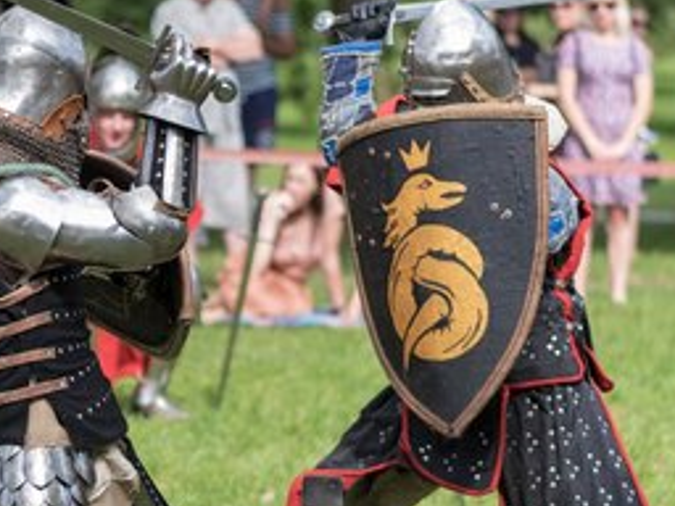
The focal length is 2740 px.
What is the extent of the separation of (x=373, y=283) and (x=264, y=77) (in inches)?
336

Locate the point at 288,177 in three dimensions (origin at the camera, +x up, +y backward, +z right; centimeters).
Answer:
(36, -1328, -24)

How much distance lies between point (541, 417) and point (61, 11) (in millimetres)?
1421

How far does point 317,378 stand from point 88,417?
560cm

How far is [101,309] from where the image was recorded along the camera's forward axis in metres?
6.02

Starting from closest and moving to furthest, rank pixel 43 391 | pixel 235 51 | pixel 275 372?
pixel 43 391
pixel 275 372
pixel 235 51

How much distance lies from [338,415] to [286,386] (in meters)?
0.65

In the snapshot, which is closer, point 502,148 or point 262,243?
point 502,148

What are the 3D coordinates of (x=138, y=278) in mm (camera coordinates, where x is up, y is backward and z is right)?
(-55, -6019, -438)

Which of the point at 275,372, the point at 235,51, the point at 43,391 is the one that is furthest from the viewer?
the point at 235,51

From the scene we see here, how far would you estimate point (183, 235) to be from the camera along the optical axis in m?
5.69

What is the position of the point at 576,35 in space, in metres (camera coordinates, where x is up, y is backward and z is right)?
(1.10, -13.88, 1.20)

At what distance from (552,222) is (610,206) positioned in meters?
7.94

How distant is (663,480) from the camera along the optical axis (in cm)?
924

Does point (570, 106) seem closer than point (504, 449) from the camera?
No

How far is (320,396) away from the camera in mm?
10800

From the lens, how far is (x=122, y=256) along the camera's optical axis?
5.60 m

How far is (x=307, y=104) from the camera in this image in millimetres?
36934

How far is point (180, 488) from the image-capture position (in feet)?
29.5

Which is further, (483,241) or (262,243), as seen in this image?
(262,243)

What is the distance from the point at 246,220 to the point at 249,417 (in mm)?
3140

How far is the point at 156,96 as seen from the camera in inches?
224

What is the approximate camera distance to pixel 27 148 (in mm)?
5678
